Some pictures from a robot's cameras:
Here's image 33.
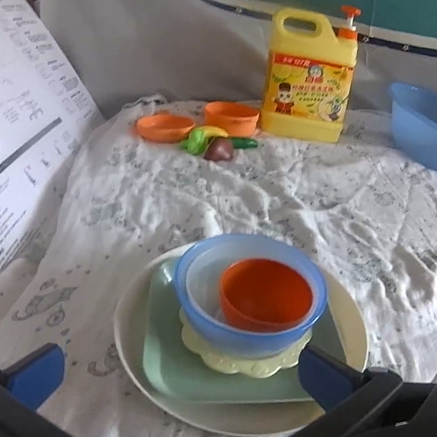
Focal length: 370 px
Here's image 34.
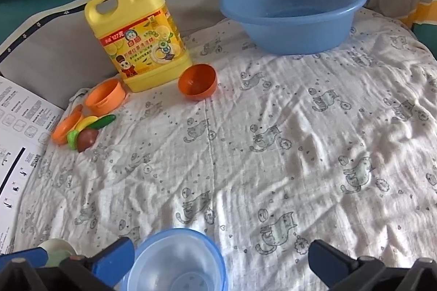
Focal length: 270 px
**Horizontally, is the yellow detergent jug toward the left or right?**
left

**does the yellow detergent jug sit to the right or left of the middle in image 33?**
right

